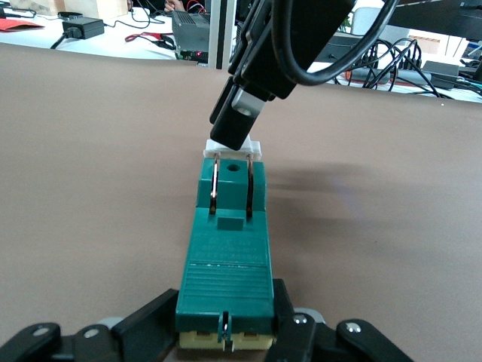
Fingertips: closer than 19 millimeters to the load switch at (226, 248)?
No
